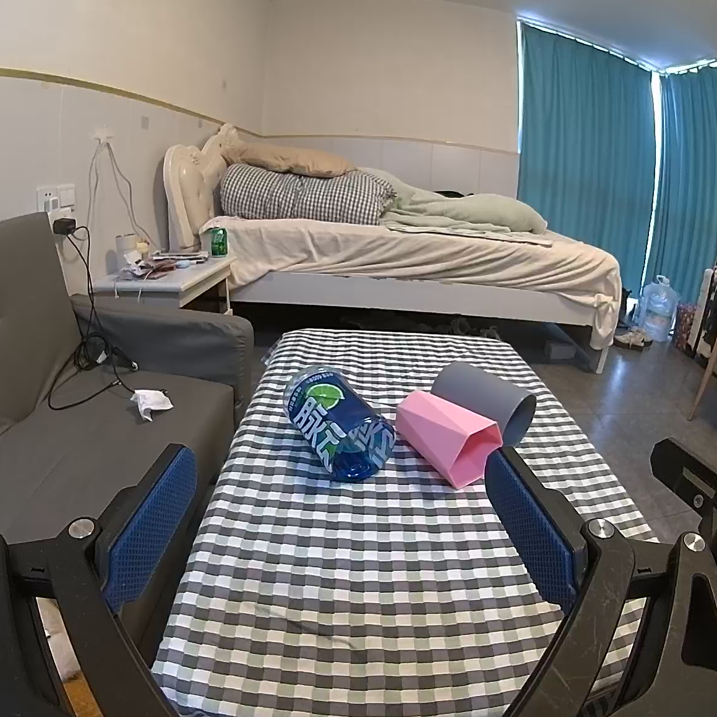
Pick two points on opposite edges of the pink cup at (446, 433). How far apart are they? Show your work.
Real size ≈ 5.9 cm
Edge pixels: (423, 457), (469, 410)
Size in pixels = √((469 − 423)² + (457 − 410)²) = 66 px
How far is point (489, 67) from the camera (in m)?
2.367
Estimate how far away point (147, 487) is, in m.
0.084
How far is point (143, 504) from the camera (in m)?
0.078
